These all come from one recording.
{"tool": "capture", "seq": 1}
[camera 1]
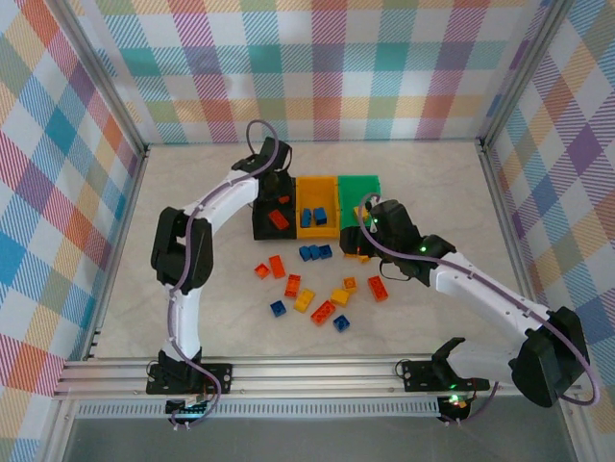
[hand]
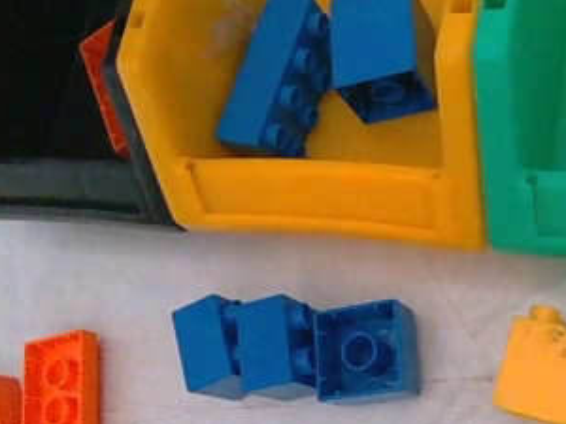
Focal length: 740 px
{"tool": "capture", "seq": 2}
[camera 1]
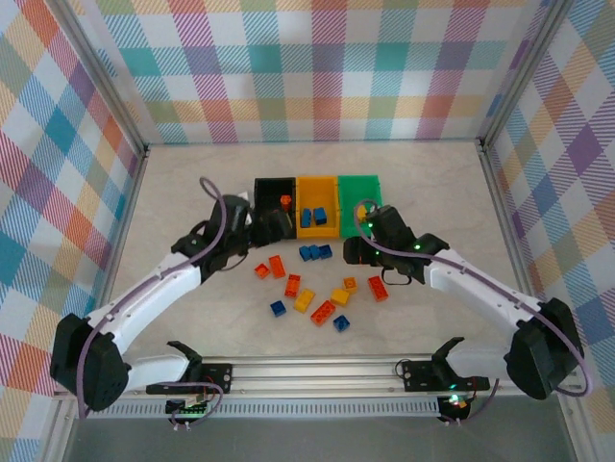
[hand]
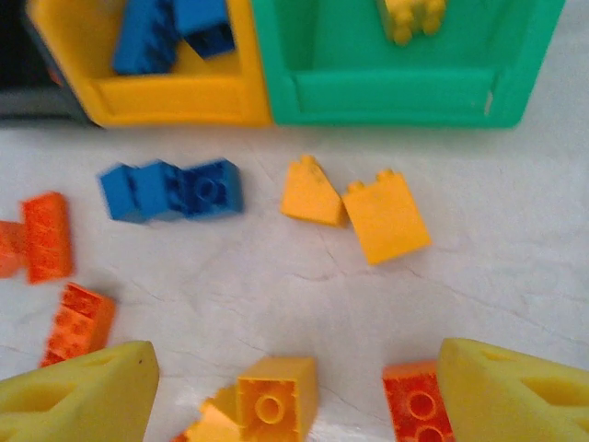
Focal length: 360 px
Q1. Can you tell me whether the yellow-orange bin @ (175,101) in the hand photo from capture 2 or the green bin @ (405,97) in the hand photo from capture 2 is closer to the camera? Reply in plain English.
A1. It's the green bin.

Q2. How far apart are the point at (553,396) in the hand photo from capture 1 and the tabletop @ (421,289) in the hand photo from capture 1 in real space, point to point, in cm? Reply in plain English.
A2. Somewhere around 7.5 cm.

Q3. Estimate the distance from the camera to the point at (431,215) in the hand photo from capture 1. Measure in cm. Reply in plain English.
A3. Approximately 23.3 cm.

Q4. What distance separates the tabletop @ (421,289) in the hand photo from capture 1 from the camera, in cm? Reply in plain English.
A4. I'd say 26.9 cm.

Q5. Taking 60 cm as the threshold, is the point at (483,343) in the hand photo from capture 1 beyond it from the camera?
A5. no

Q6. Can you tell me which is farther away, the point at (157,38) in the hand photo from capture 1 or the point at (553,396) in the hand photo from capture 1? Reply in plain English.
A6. the point at (157,38) in the hand photo from capture 1

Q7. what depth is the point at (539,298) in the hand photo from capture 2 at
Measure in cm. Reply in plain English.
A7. It's roughly 18.2 cm from the lens.

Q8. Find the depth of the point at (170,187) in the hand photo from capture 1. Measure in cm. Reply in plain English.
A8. Roughly 27.9 cm from the viewpoint.

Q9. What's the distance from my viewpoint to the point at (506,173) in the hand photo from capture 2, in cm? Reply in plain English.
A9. It's roughly 19.2 cm from the lens.

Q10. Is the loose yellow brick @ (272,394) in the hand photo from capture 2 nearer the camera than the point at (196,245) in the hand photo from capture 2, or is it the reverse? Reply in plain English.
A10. The loose yellow brick @ (272,394) in the hand photo from capture 2, it seems.

